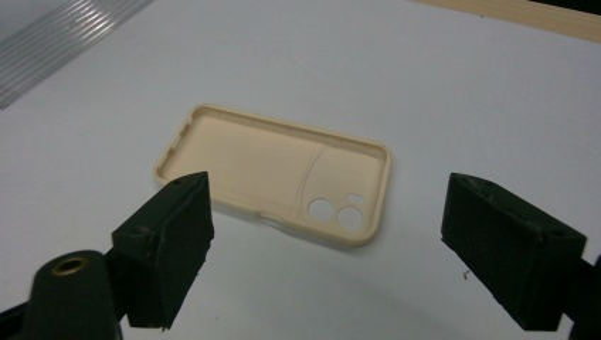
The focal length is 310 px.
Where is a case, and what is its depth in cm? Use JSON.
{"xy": [299, 174], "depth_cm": 23.0}
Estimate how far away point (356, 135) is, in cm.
24.7
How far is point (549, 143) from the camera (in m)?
0.233
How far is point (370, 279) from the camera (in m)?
0.189
